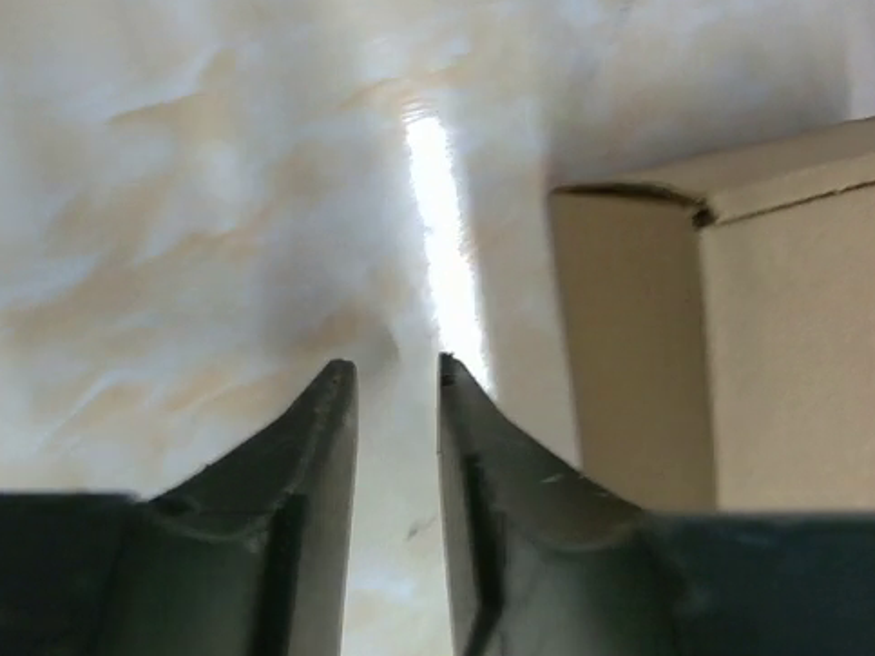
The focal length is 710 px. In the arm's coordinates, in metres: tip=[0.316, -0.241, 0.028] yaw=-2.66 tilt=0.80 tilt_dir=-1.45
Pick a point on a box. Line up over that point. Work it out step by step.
Box: pixel (761, 294)
Going straight down, the gripper lands at: (374, 361)
Gap right in the image ~ 0.057 m
Gap up in the image ~ 0.020 m
Image right, in the arm's axes = (cos(yaw), sin(yaw)) = (cos(-2.66), sin(-2.66)) = (-0.886, -0.463)
Image up, in the arm's axes = (-sin(yaw), cos(yaw)) = (0.463, -0.886)
Move = gap right * image right + gap up * image up = 0.057 * (-0.886, -0.463) + 0.020 * (0.463, -0.886) = (-0.041, -0.044) m
New position = tip + move = (0.316, -0.241) + (-0.041, -0.044) = (0.275, -0.285) m
Length of the move = sqrt((-0.041)**2 + (-0.044)**2) = 0.060 m
Lined up already (within 0.02 m)? 0.060 >= 0.02, so no
